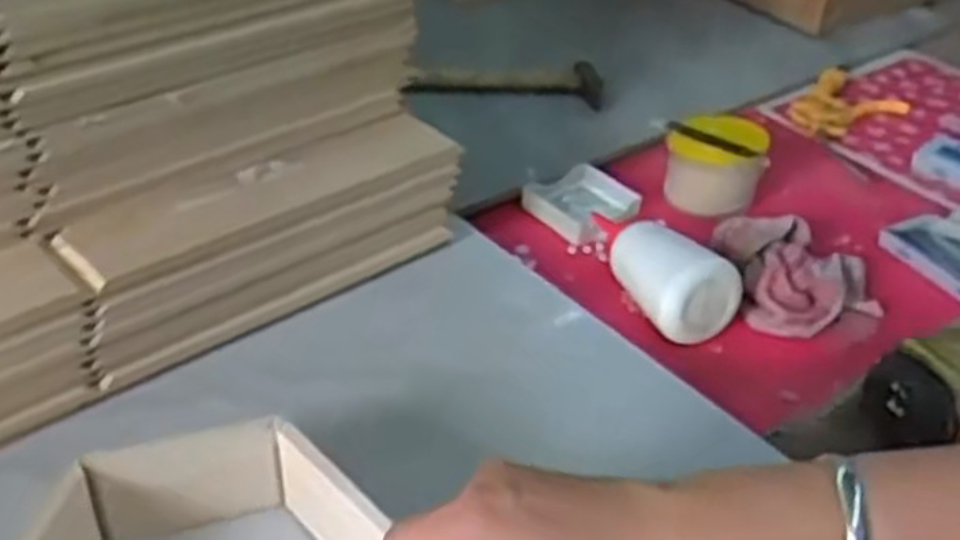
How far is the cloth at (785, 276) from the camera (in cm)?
77.4
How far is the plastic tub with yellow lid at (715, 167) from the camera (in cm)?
86.1
